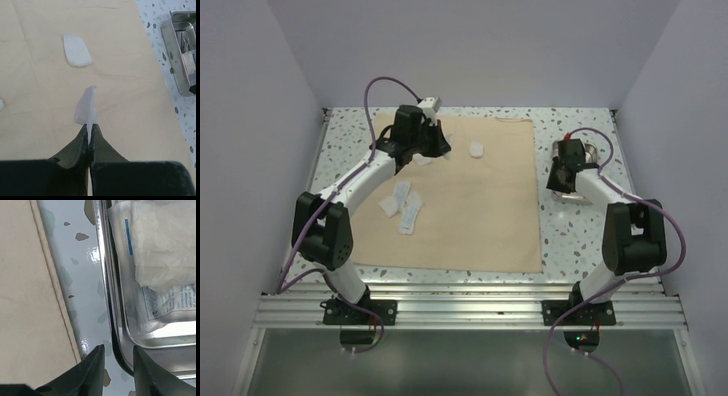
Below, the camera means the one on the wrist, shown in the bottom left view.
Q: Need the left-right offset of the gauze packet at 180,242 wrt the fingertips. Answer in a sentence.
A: My estimate is 4.5 centimetres to the right.
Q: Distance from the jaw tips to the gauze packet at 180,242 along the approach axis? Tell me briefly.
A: Still 6.2 centimetres.
